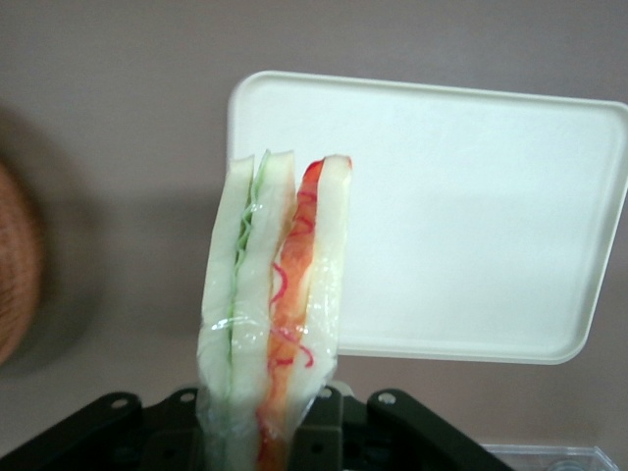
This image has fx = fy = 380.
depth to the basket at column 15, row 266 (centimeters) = 32
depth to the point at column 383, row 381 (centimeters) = 42
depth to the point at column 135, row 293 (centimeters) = 39
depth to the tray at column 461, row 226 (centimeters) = 38
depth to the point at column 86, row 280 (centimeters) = 38
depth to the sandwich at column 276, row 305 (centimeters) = 11
